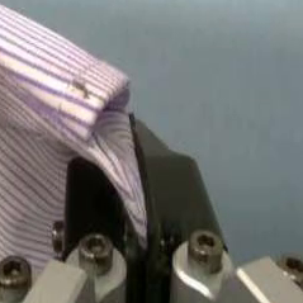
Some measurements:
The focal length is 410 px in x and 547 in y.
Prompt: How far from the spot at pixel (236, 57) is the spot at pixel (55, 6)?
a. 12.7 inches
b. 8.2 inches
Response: b.

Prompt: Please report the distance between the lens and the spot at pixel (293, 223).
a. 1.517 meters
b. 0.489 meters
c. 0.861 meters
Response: b.

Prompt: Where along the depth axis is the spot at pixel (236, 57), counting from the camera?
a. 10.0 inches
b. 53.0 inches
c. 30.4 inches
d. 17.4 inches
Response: d.

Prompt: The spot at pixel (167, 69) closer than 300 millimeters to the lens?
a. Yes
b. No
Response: b.

